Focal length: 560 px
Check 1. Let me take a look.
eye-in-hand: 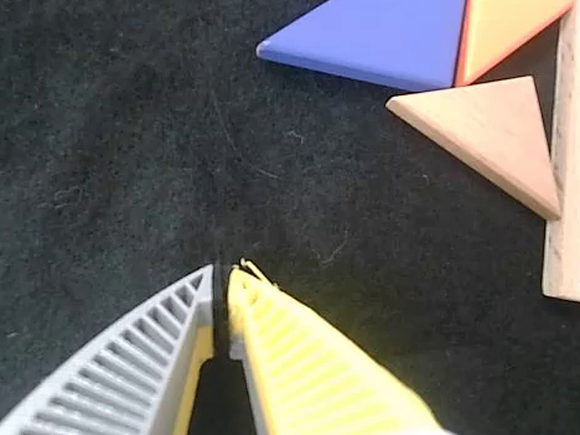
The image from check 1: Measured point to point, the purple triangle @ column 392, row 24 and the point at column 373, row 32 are 5 millimetres apart.
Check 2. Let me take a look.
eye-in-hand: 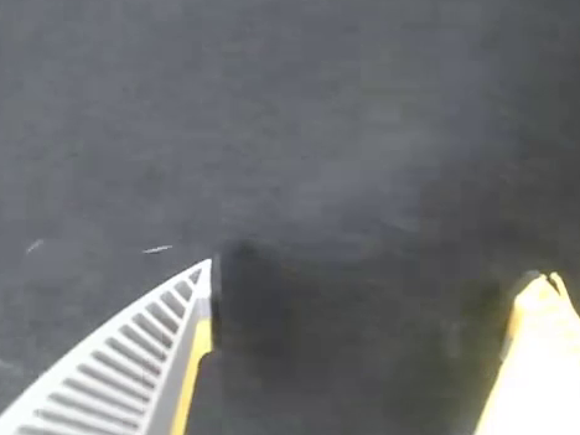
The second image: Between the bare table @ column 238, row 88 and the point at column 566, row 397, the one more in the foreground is the point at column 566, row 397.
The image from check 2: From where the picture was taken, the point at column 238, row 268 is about 124 millimetres away.
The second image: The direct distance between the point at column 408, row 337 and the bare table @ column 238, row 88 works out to 68 millimetres.
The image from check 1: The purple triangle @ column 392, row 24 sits 137 millimetres from the camera.
